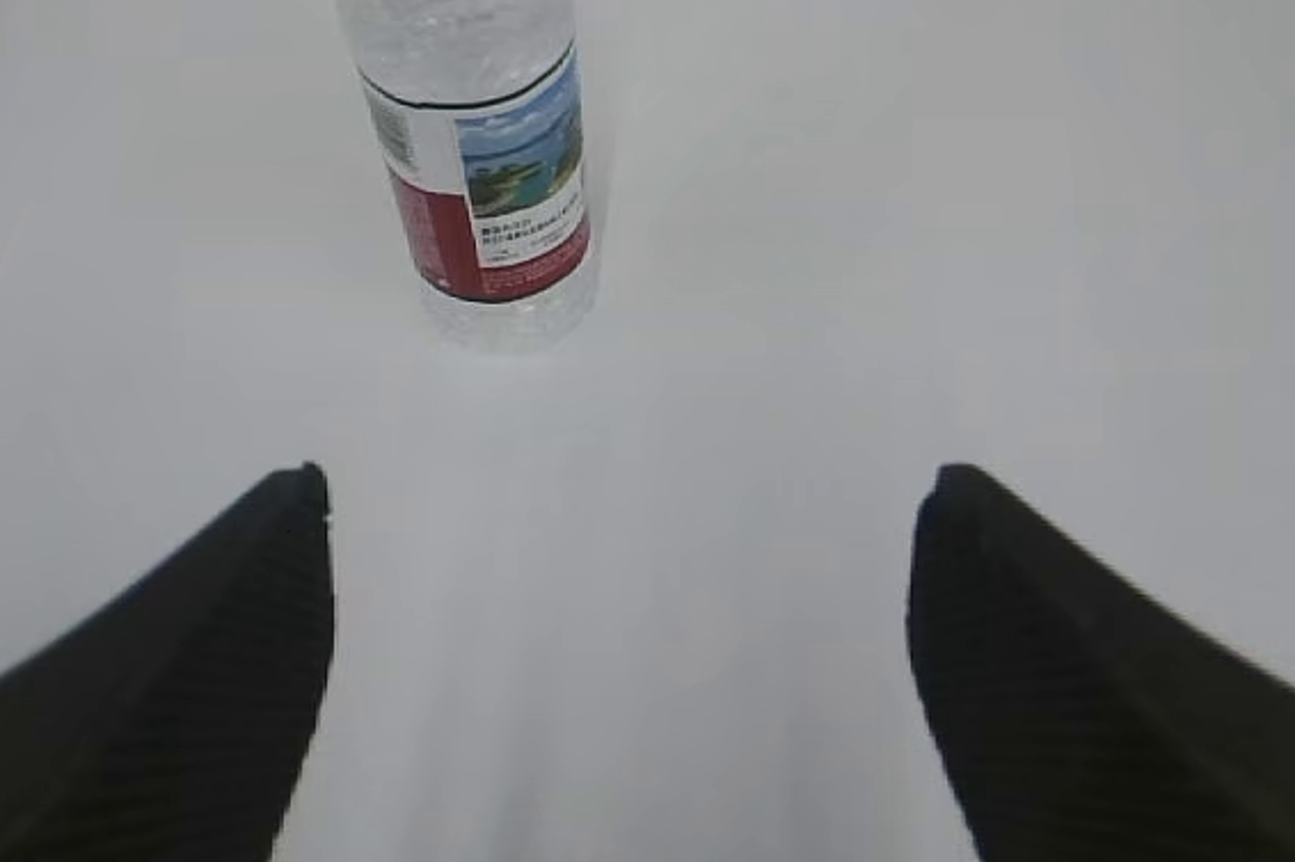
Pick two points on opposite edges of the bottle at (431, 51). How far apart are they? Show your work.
True span ≈ 6.0 cm
Opposite edges: (353, 60), (576, 35)
Span in the image = √((576 - 353)² + (60 - 35)²) = 224 px
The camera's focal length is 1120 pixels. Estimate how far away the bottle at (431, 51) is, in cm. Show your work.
Depth = focal length · true span / span in the image = 1120 · 6.0 / 224 = 30.0 cm
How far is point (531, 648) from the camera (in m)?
0.33
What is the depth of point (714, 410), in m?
0.38
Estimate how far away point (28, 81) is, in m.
0.48
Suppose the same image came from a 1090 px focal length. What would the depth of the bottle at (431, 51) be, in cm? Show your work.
Depth = focal length · true span / span in the image = 1090 · 6.0 / 224 = 29.2 cm
